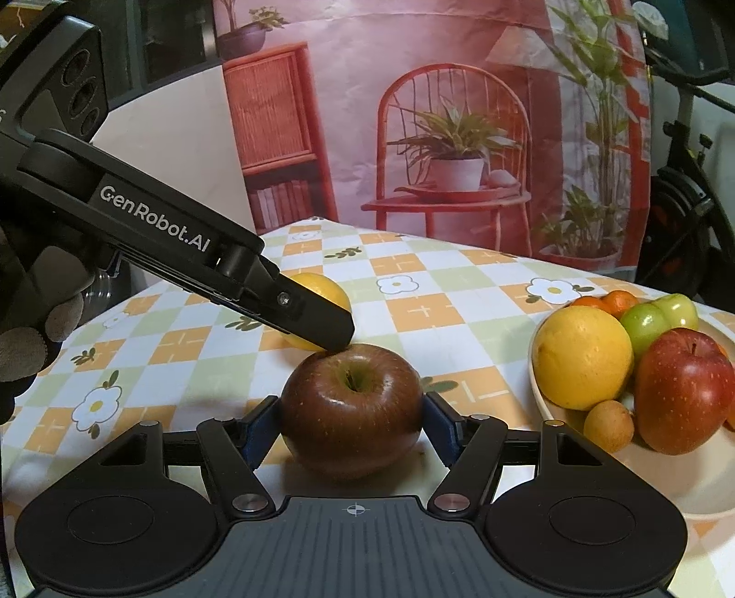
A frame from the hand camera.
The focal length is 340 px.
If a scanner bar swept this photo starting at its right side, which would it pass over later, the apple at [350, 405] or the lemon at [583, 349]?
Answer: the apple
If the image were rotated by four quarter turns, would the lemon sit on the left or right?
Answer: right
